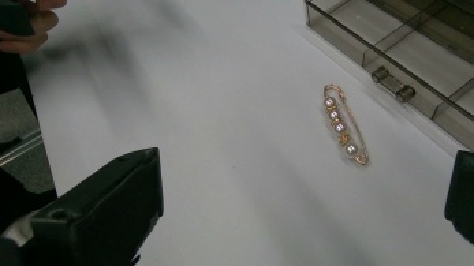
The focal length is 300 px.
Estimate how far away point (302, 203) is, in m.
0.20
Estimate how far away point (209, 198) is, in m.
0.22
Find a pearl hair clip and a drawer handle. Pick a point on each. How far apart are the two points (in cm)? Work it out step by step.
Pearl hair clip: at (357, 152), depth: about 21.3 cm
Drawer handle: at (402, 90), depth: about 21.6 cm
Offset across the image: about 5.6 cm
Depth offset = 21.6 - 21.3 = 0.3 cm
Total distance = sqrt(offset across the image^2 + depth offset^2) = sqrt(5.6^2 + 0.3^2) = 5.6 cm
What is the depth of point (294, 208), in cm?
20.4
